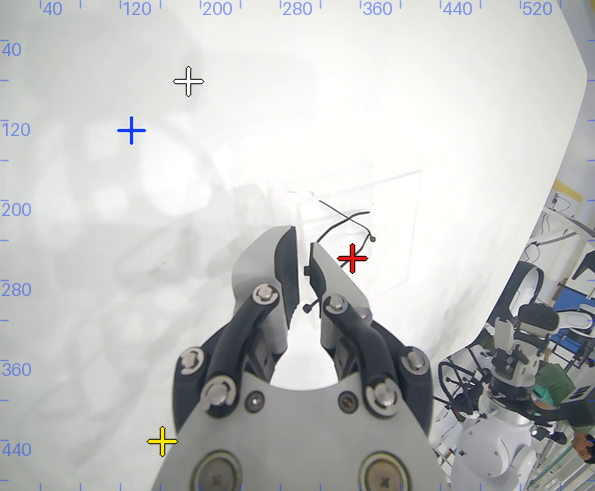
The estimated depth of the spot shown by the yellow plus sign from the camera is 19.1 centimeters.
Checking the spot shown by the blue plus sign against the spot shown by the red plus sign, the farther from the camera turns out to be the spot shown by the red plus sign.
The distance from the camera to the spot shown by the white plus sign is 10.9 centimeters.
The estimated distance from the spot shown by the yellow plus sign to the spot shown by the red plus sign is 24.4 centimeters.
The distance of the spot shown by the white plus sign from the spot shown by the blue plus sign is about 3.8 centimeters.
